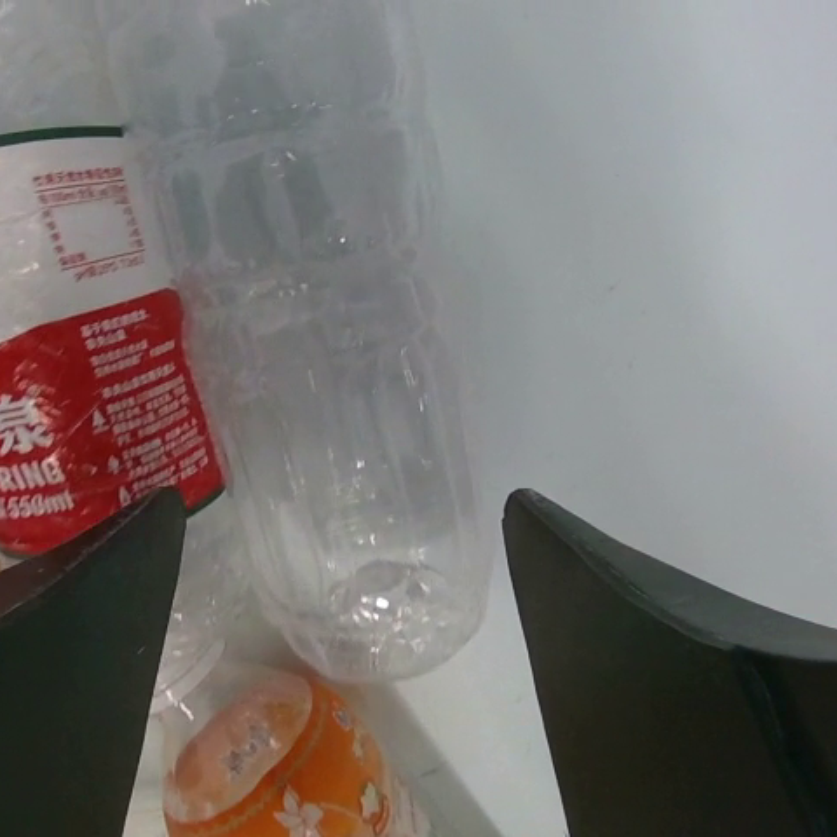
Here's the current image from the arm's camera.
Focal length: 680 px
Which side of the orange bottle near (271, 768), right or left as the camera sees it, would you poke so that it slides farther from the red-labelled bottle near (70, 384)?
left
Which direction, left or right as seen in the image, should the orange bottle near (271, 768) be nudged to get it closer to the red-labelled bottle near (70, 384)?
left
